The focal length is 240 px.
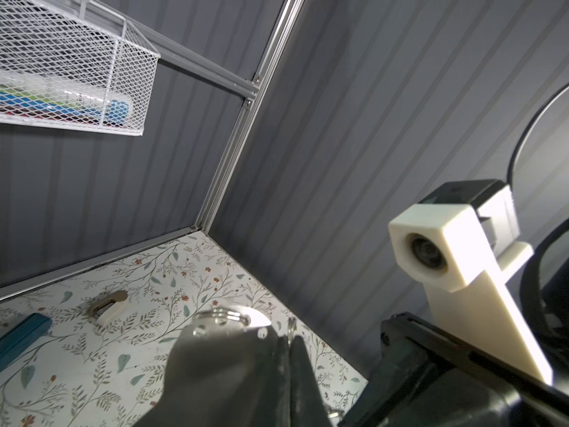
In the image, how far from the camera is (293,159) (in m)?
0.694

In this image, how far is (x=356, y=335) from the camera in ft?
2.325

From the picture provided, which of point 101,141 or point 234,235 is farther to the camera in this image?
point 234,235

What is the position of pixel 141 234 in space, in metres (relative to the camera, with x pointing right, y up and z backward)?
(-0.396, -0.055, -0.667)

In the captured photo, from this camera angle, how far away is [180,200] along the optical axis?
0.720 m

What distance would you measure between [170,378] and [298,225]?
2.095 feet

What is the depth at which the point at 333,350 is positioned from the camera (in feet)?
2.254

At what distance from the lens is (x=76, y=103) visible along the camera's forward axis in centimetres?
28.3

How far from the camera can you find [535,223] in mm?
491

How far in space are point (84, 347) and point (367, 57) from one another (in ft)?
2.615

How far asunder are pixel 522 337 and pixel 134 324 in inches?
22.86

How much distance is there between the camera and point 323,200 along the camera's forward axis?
0.677m

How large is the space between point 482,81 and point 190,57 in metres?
0.592

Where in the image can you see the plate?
[223, 355]

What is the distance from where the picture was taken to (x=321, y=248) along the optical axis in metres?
0.705

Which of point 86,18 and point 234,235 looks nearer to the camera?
point 86,18

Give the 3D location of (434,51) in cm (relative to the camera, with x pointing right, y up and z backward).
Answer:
(32.4, 32.6, -51.0)

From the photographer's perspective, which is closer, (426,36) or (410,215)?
(410,215)
